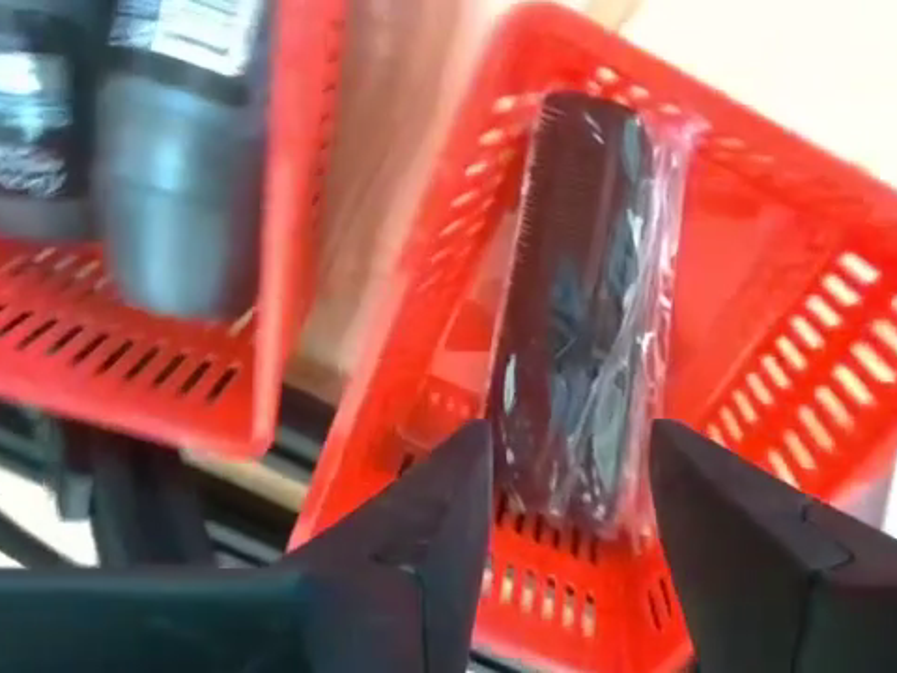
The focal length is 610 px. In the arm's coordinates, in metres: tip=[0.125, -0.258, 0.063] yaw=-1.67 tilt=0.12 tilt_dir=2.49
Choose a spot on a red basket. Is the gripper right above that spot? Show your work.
Red basket: pixel (851, 305)
Going straight down, the gripper lands at: (579, 368)
Error right in the image ≈ 0.069 m
Error up in the image ≈ 0.006 m
Image right, in the arm's axes = (cos(yaw), sin(yaw)) = (cos(-1.67), sin(-1.67)) = (-0.099, -0.995)
Image up, in the arm's axes = (-sin(yaw), cos(yaw)) = (0.995, -0.099)
Move = error right * image right + error up * image up = 0.069 * (-0.099, -0.995) + 0.006 * (0.995, -0.099) = (-0.001, -0.069) m
Goal = tip + move = (0.125, -0.258) + (-0.001, -0.069) = (0.124, -0.327) m
Distance to move = sqrt((-0.001)^2 + (-0.069)^2) = 0.069 m
Lined up (within 0.02 m)? 0.069 >= 0.02, so no
